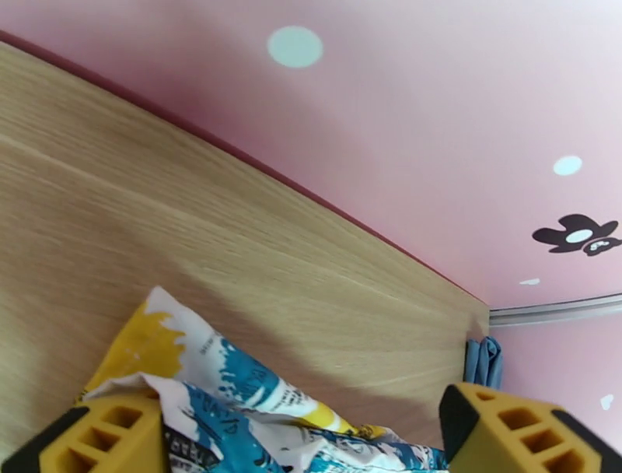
**Question:** Looking at this photo, what's the depth of the point at (542, 269)? Tell me briefly.
**Answer:** 13.3 inches, roughly.

**Question:** Which is farther away in this picture, the point at (541, 133) or the point at (57, 349)? Answer in a sentence.
**Answer:** The point at (541, 133) is further away.

**Question:** What distance is there between the point at (72, 302) and the point at (57, 349)? Tell me briefly.
**Answer:** Approximately 0.8 inches.

**Question:** Camera distance of the point at (361, 79)? Tell me briefly.
**Answer:** Around 5.0 inches.

**Question:** Range to the point at (560, 331)? Tell me briefly.
**Answer:** 20.5 inches from the camera.

**Question:** Distance from camera: which is greater, the point at (385, 330) or the point at (72, 302)? Answer in a sentence.
**Answer:** The point at (385, 330) is further.

